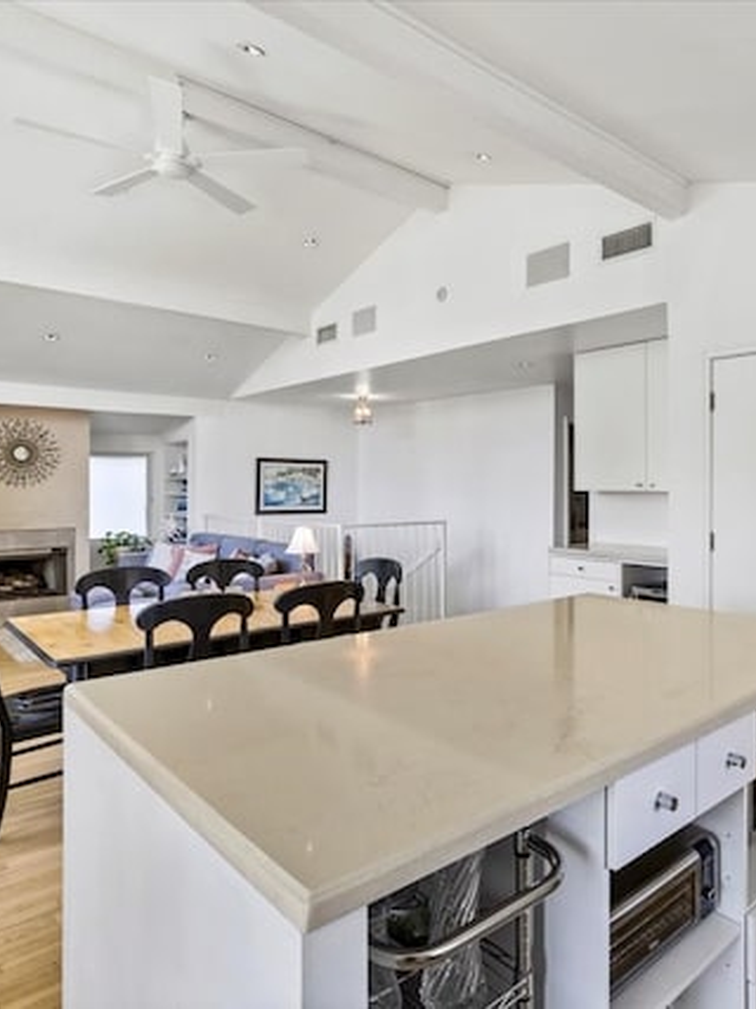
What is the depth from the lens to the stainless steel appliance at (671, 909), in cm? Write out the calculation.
Edge pixels: (711, 832), (611, 991)
Physical size across the line of sight ~ 38.1 cm
Size in pixels = sqrt((711 - 611)**2 + (991 - 832)**2) = 188 px
Focal length ~ 710 px
Distance from the camera = focal length * physical size / size in pixels = 710 * 38.1 / 188 = 143.9 cm
